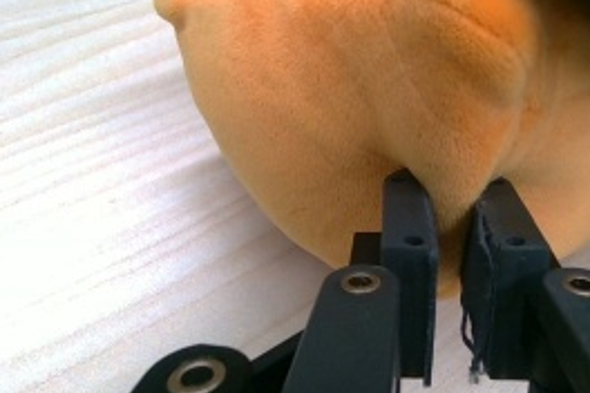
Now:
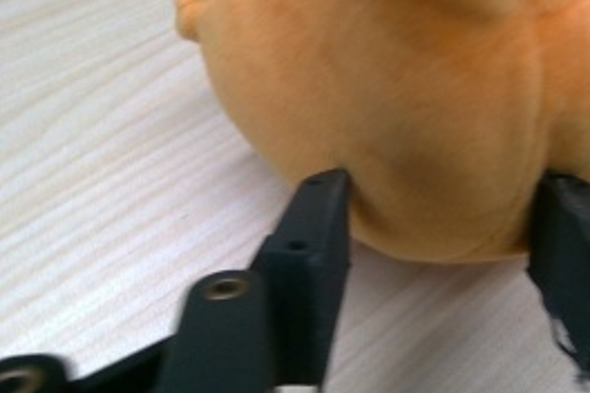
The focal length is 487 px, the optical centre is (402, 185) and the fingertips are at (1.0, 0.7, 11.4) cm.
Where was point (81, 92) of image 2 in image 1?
[8, 53]
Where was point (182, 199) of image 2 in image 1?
[111, 184]
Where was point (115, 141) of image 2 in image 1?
[43, 112]
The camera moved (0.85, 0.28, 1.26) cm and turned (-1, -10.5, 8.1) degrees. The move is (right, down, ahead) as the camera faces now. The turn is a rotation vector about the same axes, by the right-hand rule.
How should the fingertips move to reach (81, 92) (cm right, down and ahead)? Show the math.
Same point in image 1: (8, 53)
Lens distortion: small
Corrected for the turn = (8, 53) rotated by (1, 10.5, -8.1) degrees = (124, 105)
Disparity in x = 124 − 81 = 43 px
Pixels from centre = 124 − 402 = -278 px
Depth = (focal length × move right − pixels from centre × move ahead) ÷ disparity = (487 × 0.85 − (-278) × 1.26) ÷ 43 = (413.95 − (-350.28)) ÷ 43 = 764.23 ÷ 43 = 17.8 cm
Right of the camera ≈ -11.9 cm
Down from the camera ≈ -3.4 cm
Offset = (right, down, depth) − fingertips = (-11.9, -3.4, 17.8) − (1.0, 0.7, 11.4) = (-12.9, -4.1, 6.4) cm
Between the fingers? no
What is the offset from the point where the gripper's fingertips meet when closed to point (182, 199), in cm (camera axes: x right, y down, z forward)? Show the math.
Same point in image 1: (111, 184)
Lens distortion: small
Corrected for the turn = (111, 184) rotated by (1, 10.5, -8.1) degrees = (223, 208)
Disparity in x = 223 − 182 = 41 px
Pixels from centre = 223 − 402 = -179 px
Depth = (focal length × move right − pixels from centre × move ahead) ÷ disparity = (487 × 0.85 − (-179) × 1.26) ÷ 41 = (413.95 − (-225.54)) ÷ 41 = 639.49 ÷ 41 = 15.6 cm
Right of the camera = (x − centre x) × depth ÷ focal length = (182 − 402) × 15.6 ÷ 487 = -7.0 cm
Down from the camera = (y − centre y) × depth ÷ focal length = (199 − 185) × 15.6 ÷ 487 = 0.4 cm
Offset = (right, down, depth) − fingertips = (-7.0, 0.4, 15.6) − (1.0, 0.7, 11.4) = (-8.0, -0.3, 4.2) cm
Between the fingers? no
